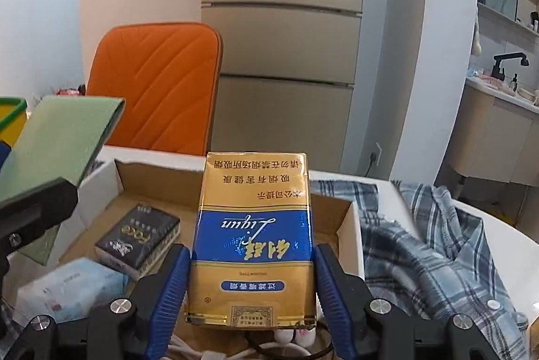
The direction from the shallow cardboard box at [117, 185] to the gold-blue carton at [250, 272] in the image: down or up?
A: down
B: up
A
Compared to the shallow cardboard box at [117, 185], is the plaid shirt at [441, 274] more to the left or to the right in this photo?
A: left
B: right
B
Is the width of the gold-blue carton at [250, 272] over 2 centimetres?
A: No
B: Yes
B
